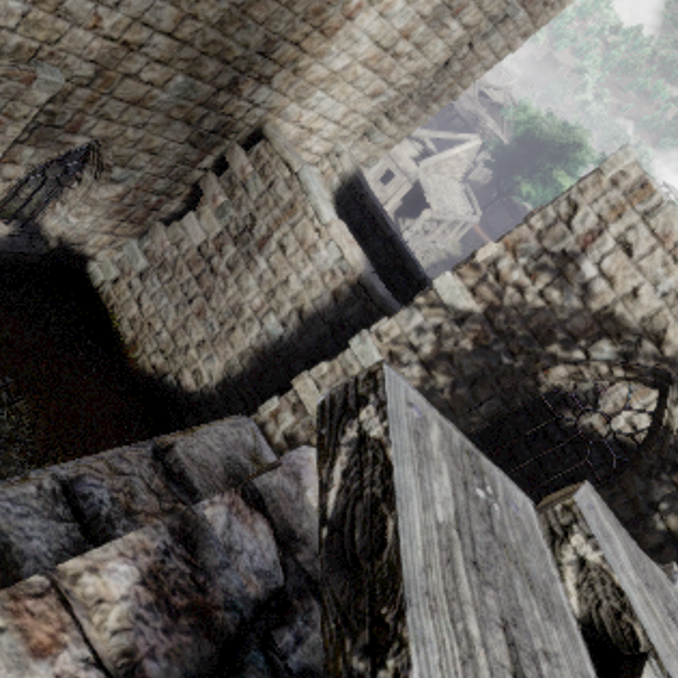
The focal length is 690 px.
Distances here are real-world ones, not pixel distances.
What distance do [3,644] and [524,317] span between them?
31.8 ft

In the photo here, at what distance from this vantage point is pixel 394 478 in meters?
1.06

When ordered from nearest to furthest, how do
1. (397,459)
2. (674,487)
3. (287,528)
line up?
(397,459), (287,528), (674,487)

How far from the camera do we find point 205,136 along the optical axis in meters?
13.5

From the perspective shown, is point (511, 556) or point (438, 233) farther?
point (438, 233)

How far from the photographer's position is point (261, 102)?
1343 cm

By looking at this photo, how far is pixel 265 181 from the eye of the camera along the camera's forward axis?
1364 cm

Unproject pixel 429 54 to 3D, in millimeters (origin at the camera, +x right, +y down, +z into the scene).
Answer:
(1941, -6242, 14963)

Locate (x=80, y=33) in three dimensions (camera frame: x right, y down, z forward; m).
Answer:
(-3.74, -4.42, 9.56)

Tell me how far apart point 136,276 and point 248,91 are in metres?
4.95

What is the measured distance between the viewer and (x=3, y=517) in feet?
5.53

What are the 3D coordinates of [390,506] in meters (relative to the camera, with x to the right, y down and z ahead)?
(0.07, 0.24, 1.03)

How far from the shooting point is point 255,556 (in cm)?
186

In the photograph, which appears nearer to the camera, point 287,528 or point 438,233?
point 287,528

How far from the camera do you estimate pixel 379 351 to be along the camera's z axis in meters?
11.3

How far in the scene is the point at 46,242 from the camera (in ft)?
45.7

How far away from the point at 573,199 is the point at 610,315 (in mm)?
1716

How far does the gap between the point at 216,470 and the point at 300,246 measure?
11.2m

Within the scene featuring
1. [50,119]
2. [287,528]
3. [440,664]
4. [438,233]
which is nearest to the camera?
[440,664]

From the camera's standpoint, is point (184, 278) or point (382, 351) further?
point (184, 278)

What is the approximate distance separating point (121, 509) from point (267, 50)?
11.6 m

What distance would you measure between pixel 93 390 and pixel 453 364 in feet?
24.2

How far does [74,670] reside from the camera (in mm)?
1295
